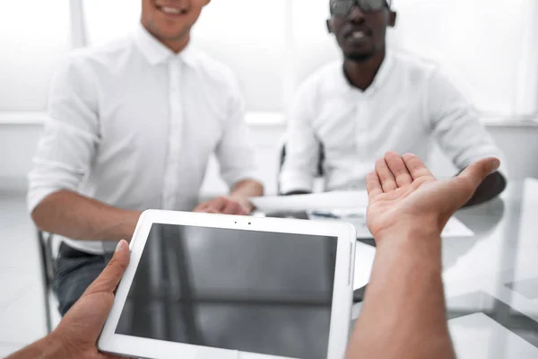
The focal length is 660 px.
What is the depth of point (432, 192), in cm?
92.4
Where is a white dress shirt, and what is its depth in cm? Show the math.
Location: (141, 128)
Edge pixels: (37, 152), (243, 105)
Apparent size = √((243 - 37)² + (152 - 105)²) = 211 px
Actual size ≈ 48.0 cm
Depth = focal length · actual size / apparent size = 660 · 48.0 / 211 = 150.1 cm
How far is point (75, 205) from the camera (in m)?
1.351
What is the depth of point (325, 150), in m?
1.772
